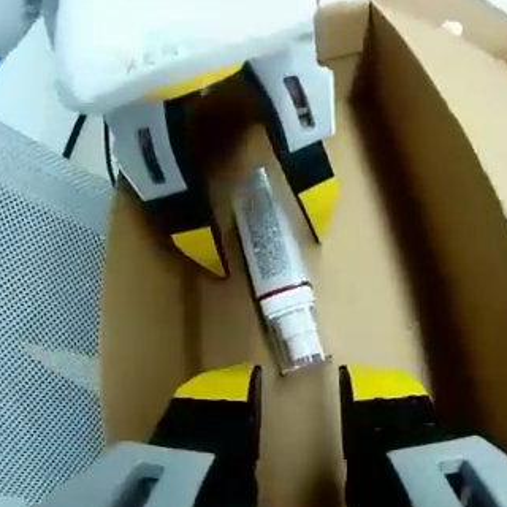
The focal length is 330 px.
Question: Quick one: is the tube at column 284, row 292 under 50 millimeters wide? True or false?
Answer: True.

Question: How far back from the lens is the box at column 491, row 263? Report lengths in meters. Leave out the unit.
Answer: 0.114

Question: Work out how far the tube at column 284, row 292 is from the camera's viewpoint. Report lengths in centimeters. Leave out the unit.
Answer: 16.3

